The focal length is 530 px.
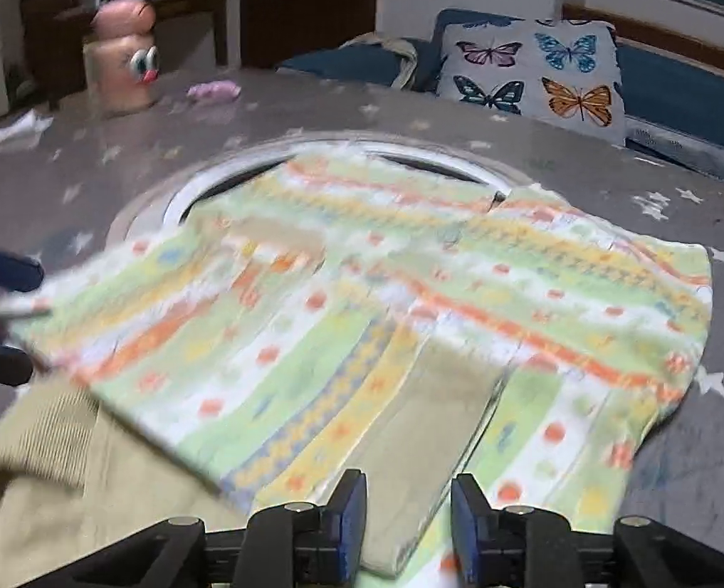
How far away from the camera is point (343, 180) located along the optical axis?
402 millimetres

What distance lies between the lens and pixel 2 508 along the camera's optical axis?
0.447 feet

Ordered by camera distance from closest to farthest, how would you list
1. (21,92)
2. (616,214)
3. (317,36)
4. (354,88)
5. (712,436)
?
(712,436), (616,214), (354,88), (317,36), (21,92)

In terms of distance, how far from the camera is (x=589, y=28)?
1491 millimetres

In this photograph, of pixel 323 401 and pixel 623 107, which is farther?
pixel 623 107

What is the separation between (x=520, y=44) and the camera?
1.55 metres

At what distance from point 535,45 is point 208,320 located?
1.67 m

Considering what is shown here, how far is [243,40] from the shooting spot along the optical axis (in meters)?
2.61

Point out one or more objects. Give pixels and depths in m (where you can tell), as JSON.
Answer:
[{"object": "garment", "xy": [407, 300]}, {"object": "butterfly pillow", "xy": [539, 75], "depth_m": 1.500}, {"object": "olive-green cloth", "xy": [51, 478], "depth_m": 0.150}]

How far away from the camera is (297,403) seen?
0.19 metres

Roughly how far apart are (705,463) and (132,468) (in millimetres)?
223

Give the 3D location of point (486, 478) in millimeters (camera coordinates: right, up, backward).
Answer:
(42, -62, -168)

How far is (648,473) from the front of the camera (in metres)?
0.17

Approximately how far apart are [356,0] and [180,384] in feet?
8.36

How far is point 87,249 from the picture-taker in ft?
1.03

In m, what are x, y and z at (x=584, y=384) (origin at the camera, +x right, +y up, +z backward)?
(0.095, -0.037, -0.210)

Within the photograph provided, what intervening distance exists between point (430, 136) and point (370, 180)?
0.13 m

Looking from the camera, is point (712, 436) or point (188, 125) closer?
point (712, 436)
